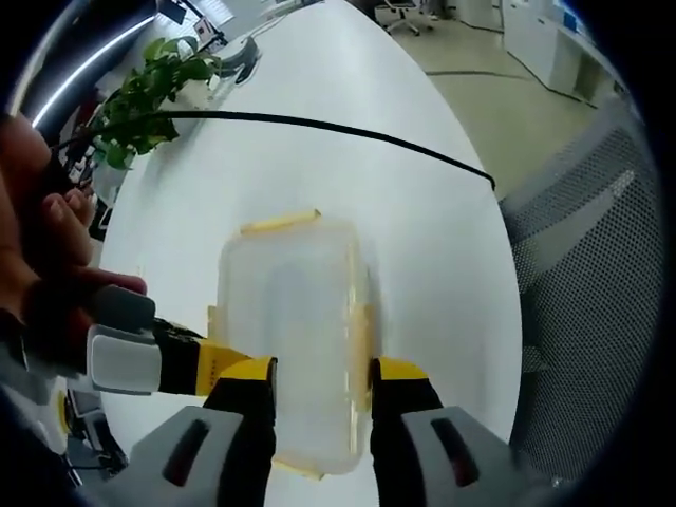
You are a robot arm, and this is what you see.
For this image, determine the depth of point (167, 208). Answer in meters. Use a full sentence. Seen from the camera, point (167, 208) lies at a depth of 0.383 m.
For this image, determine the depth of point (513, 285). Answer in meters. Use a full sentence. Seen from the camera, point (513, 285) lies at a depth of 0.148 m.
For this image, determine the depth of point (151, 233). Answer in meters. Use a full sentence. Seen from the camera, point (151, 233) lies at a depth of 0.391 m.
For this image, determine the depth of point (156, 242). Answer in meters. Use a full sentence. Seen from the camera, point (156, 242) lies at a depth of 0.367 m.
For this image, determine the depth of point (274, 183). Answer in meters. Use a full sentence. Seen from the camera, point (274, 183) lies at a depth of 0.270 m.
